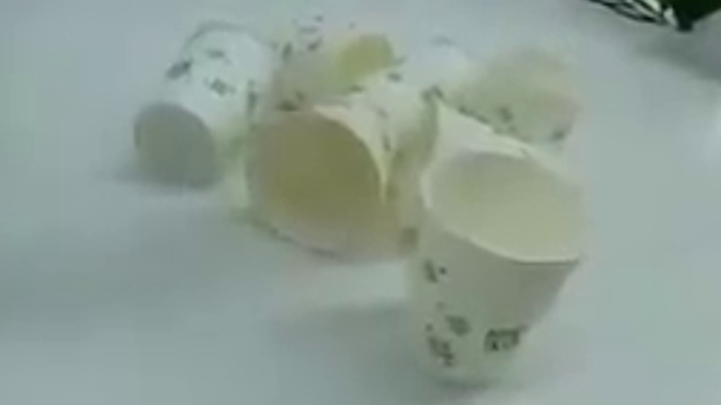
How long is the paper cup at 491,295 from one end to the other? -> Maybe 98 mm.
Give your best guess for how wide the paper cup at 491,295 is. -> I'd say 57 mm.
Tell me the distance between the camera and the paper cup at 491,295. -> Depth: 215 mm.
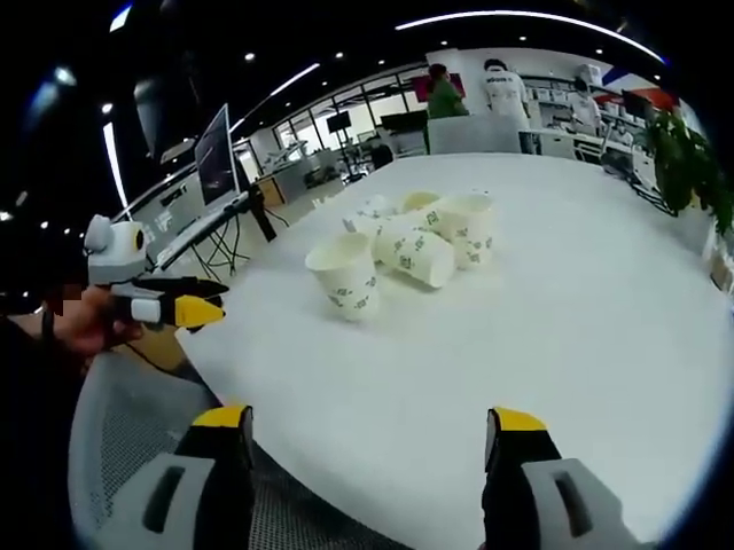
How long is the white paper cup at 419,252 from one end to the other? -> Maybe 103 mm.
Give your best guess for how wide the white paper cup at 419,252 is. -> I'd say 56 mm.
Tell me the distance between the camera and the white paper cup at 419,252. -> Depth: 261 mm.
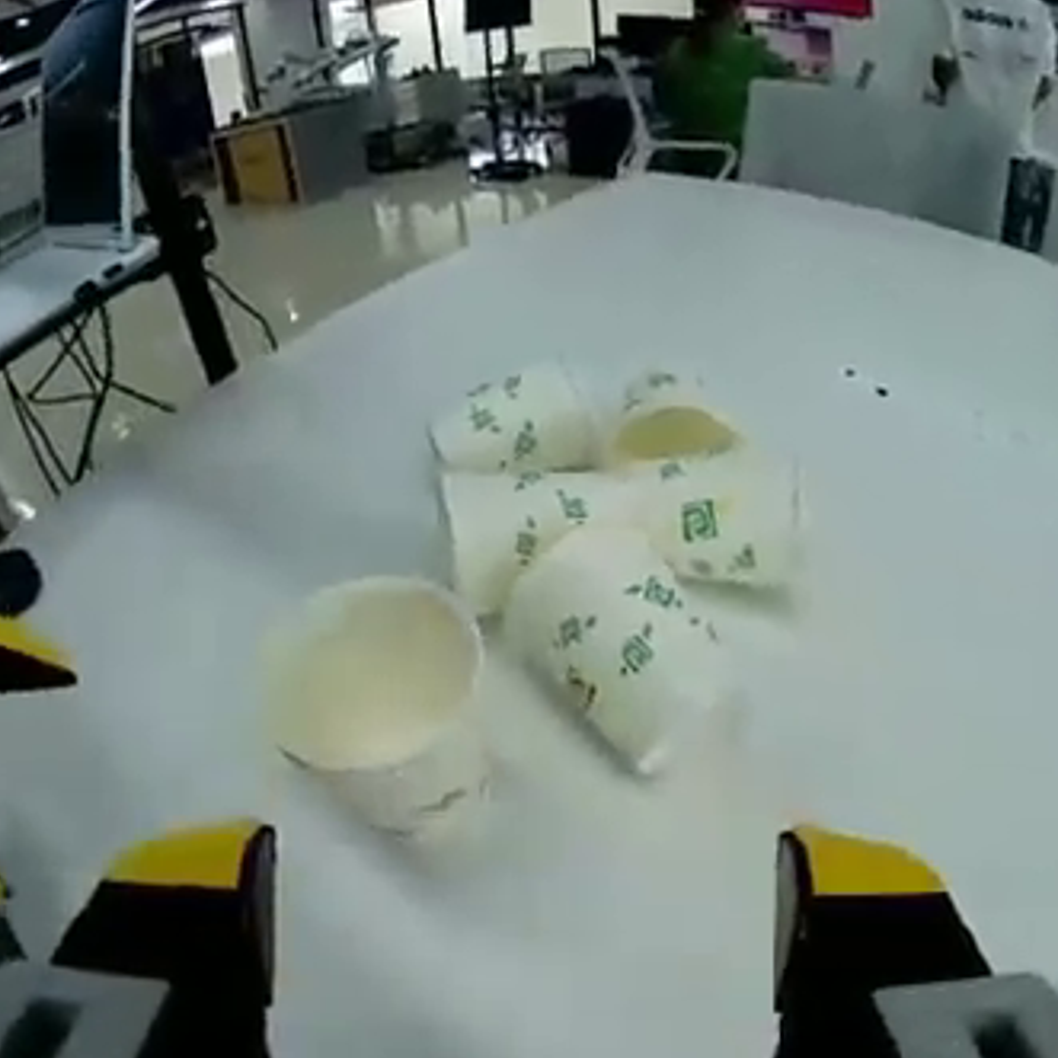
Give your best guess for how wide the tall white paper cup at 720,513 is. -> I'd say 71 mm.
Tell me the distance between the camera and the tall white paper cup at 720,513. -> Depth: 289 mm.
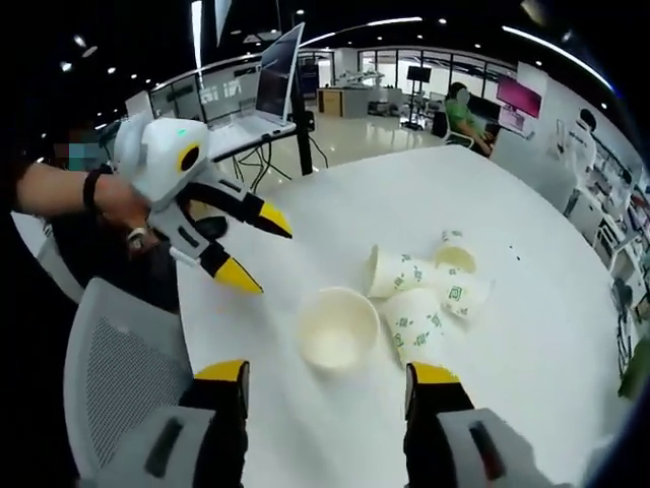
Tell me the distance between the camera and the white paper cup at 337,319. -> Depth: 185 mm.
